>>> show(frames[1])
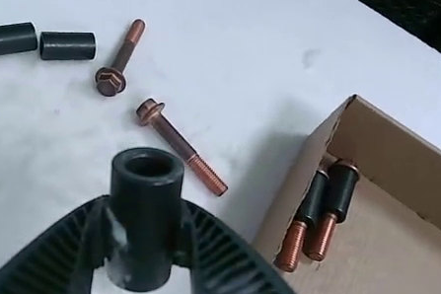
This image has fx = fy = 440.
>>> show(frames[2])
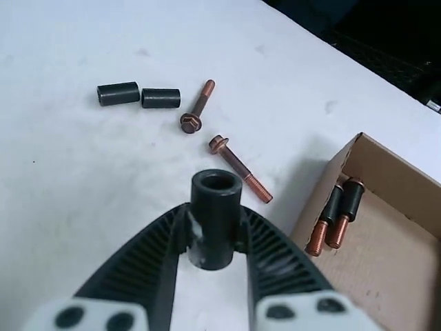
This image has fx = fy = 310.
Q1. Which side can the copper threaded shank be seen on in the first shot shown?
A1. Right.

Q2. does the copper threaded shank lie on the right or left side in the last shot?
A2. Right.

